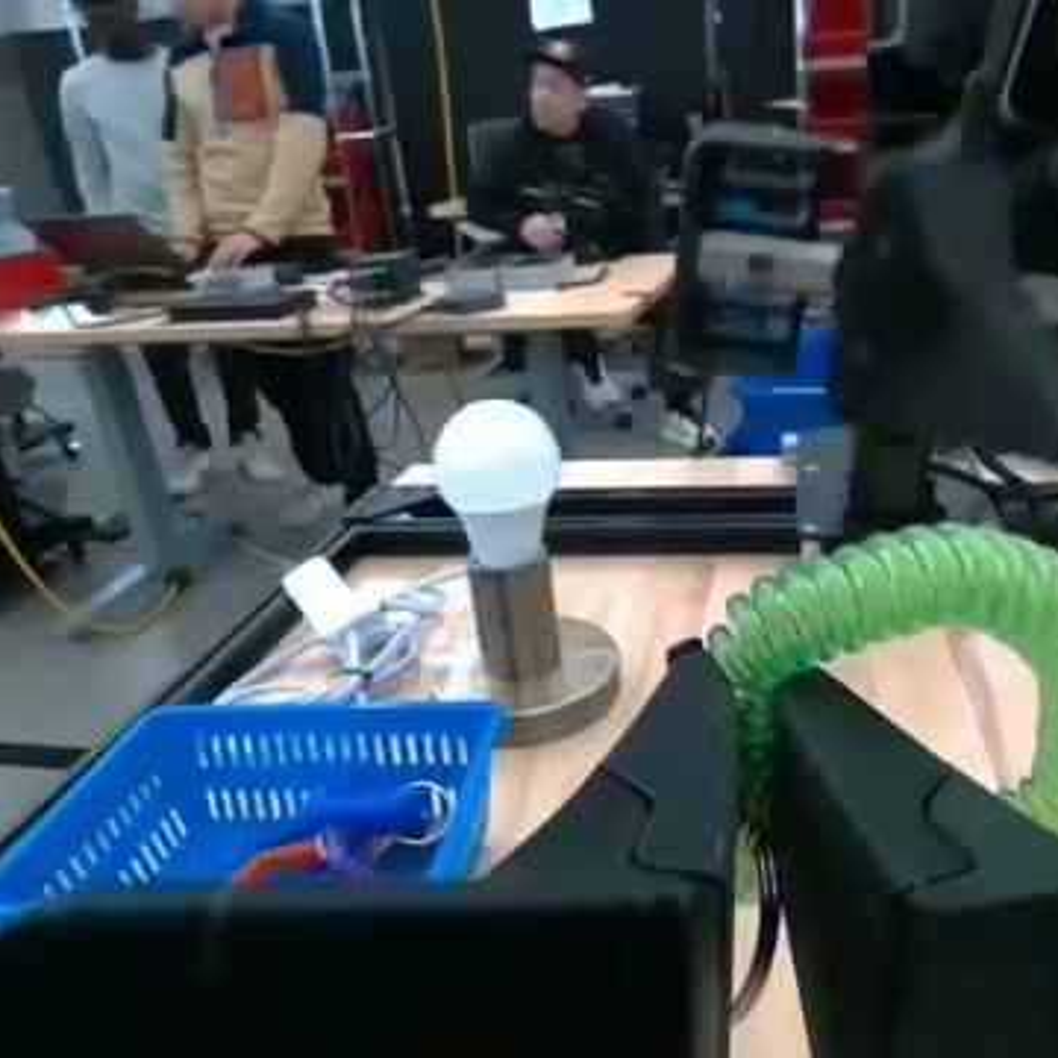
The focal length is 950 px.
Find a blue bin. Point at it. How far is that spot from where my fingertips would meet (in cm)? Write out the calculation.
Where the fingertips would meet: at (751, 704), depth: about 11.0 cm
Blue bin: at (218, 809), depth: about 40.1 cm
Forward = object depth - fingertip depth = 40.1 - 11.0 = 29.1 cm
Right of the fingertips: about -19.9 cm
Down from the fingertips: about 9.6 cm
Total distance = sqrt(forward^2 + right^2 + down^2) = sqrt(29.1^2 + (-19.9)^2 + 9.6^2) = 36.5 cm
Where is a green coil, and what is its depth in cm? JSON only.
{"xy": [750, 674], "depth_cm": 9.7}
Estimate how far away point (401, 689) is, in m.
0.489
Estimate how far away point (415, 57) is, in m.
3.787
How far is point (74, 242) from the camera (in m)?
2.270
